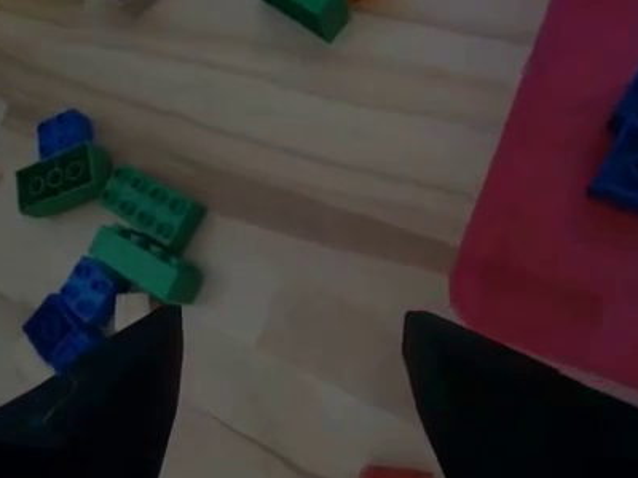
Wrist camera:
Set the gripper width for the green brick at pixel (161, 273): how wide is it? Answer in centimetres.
roughly 2.6 centimetres
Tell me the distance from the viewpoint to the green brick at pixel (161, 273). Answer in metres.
roughly 0.295 metres
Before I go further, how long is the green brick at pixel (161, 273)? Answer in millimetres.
roughly 71 millimetres
